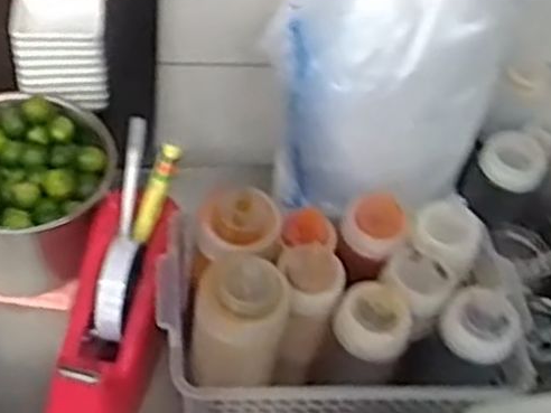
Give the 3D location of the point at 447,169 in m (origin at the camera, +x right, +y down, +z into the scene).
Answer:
(0.137, -0.030, 0.715)

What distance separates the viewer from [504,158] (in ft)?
2.43

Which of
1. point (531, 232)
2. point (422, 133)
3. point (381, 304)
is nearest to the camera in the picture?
point (381, 304)

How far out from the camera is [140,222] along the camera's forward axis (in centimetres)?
69.9

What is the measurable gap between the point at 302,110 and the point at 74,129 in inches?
8.33

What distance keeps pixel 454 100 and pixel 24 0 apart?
390 millimetres

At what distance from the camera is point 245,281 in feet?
1.87

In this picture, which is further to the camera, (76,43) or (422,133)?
(76,43)

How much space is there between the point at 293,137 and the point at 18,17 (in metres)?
0.28

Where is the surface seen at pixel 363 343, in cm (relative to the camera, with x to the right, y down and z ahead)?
(6.0, 9.3, 60.8)

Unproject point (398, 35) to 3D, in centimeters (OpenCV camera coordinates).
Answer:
(8.7, -12.3, 62.7)

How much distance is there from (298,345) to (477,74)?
0.24 meters

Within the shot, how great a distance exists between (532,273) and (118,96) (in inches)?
15.67

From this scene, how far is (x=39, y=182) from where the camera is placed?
0.70 metres

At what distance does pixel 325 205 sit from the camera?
0.75 metres

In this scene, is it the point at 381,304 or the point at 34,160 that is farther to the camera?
the point at 34,160

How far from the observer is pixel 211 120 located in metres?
0.79

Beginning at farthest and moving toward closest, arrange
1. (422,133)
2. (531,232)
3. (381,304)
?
(531,232)
(422,133)
(381,304)

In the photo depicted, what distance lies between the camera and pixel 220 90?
0.78 m

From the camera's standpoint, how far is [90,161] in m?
0.72

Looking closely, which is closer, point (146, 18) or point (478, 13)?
point (478, 13)

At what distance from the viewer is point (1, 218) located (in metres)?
0.68

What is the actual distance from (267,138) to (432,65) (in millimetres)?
212
